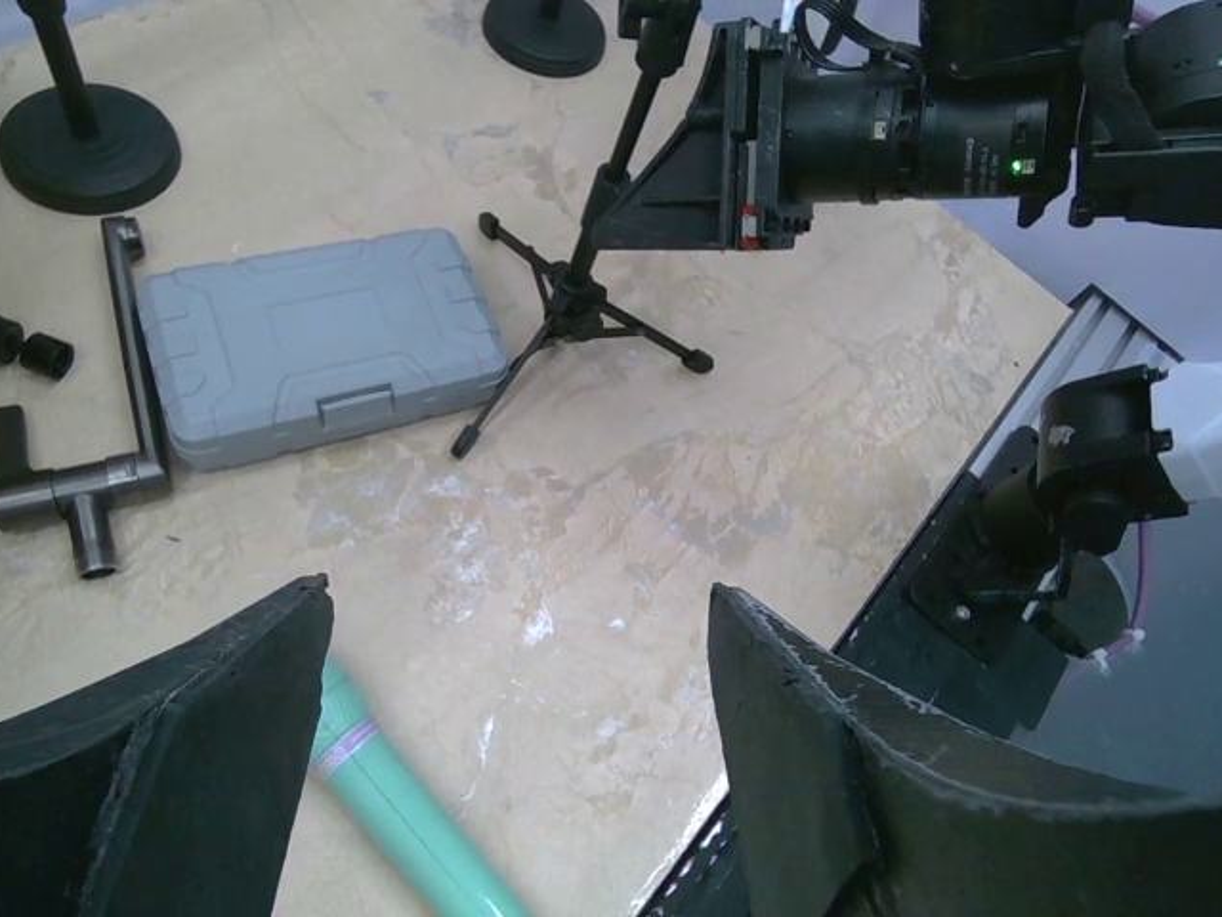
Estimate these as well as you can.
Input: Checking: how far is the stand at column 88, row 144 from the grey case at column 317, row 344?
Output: The grey case at column 317, row 344 lies at a distance from the stand at column 88, row 144 of about 9.2 in.
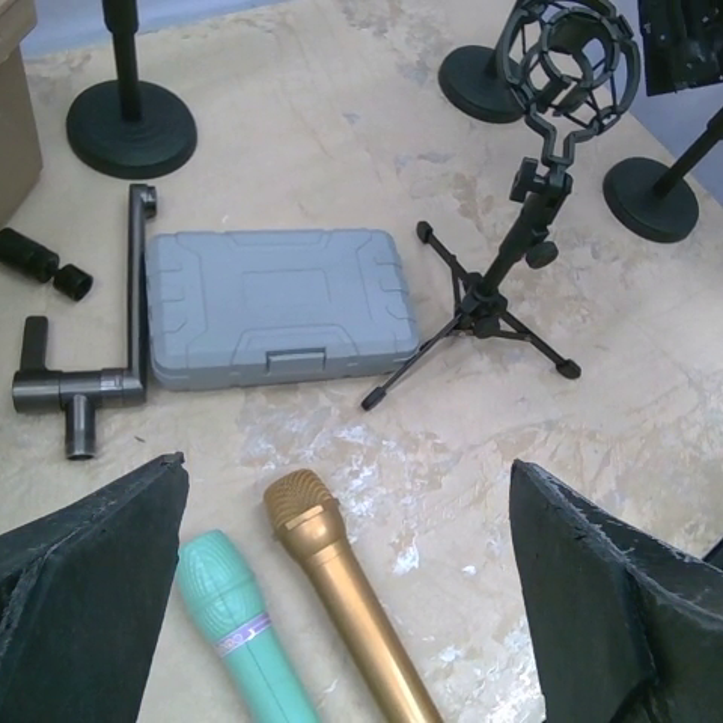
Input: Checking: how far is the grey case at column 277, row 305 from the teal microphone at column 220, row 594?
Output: The teal microphone at column 220, row 594 lies at a distance from the grey case at column 277, row 305 of about 8.1 in.
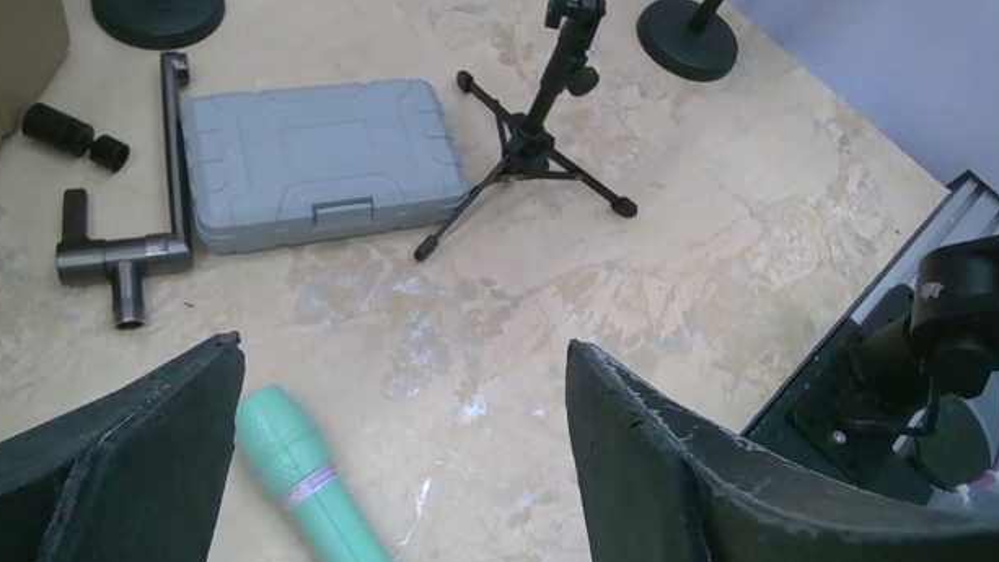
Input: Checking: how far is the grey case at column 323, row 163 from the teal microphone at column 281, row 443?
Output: The teal microphone at column 281, row 443 lies at a distance from the grey case at column 323, row 163 of about 7.9 in.
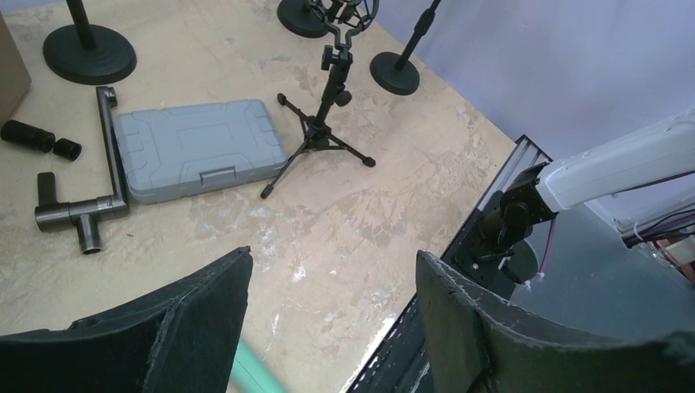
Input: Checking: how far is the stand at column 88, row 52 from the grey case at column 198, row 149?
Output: The grey case at column 198, row 149 lies at a distance from the stand at column 88, row 52 of about 9.2 in.
